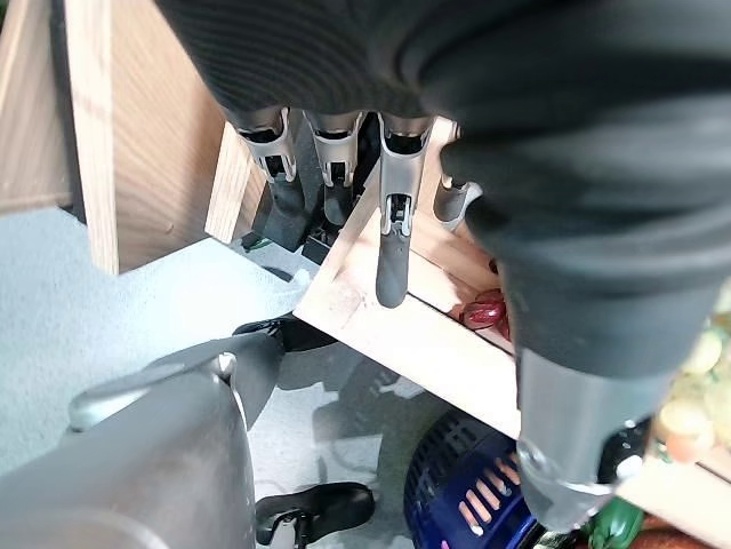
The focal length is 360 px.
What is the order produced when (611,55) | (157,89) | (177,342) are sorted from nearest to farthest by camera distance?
(611,55), (157,89), (177,342)

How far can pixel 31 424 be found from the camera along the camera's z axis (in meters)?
0.593

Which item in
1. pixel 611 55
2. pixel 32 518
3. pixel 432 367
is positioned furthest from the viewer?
pixel 432 367

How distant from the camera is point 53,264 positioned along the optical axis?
0.591m

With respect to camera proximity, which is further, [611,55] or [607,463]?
[607,463]

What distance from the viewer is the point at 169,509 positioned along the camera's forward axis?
0.452 feet

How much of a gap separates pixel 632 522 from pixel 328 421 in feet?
1.491

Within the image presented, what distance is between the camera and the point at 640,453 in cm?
6.2

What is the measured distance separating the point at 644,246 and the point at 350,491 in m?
0.689

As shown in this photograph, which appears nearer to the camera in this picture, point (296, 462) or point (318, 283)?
point (318, 283)

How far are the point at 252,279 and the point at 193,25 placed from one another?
0.604 m

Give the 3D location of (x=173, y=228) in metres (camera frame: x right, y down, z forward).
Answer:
(-0.115, -0.039, 0.208)

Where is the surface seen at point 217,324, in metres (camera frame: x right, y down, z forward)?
(-0.271, 0.050, 0.629)

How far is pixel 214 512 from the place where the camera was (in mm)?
165

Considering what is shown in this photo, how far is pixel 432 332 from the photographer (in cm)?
22.3

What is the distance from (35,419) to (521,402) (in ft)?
2.648

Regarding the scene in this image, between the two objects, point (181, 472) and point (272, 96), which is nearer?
point (272, 96)

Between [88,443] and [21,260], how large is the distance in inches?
25.15

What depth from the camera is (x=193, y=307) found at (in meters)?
0.623

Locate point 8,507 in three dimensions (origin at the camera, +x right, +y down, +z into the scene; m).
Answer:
(-0.106, 0.061, 0.103)

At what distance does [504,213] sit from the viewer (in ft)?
0.173

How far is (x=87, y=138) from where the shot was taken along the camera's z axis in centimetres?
14.7

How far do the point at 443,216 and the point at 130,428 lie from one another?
17.0 centimetres
